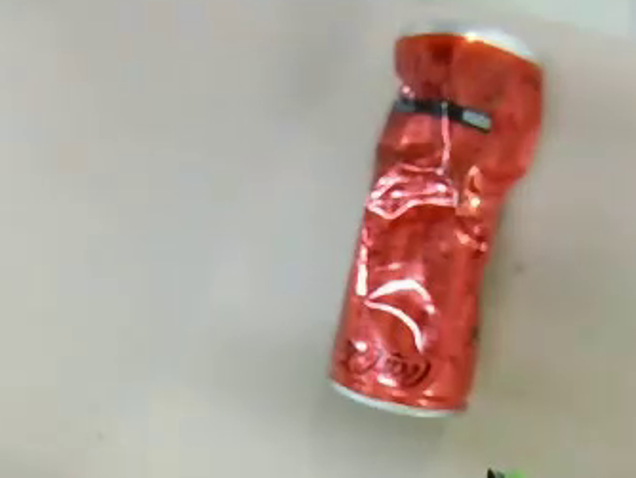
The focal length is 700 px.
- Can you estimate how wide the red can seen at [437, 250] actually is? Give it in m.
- Around 0.044 meters across.
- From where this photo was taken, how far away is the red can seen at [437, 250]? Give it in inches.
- Looks like 8.2 inches.
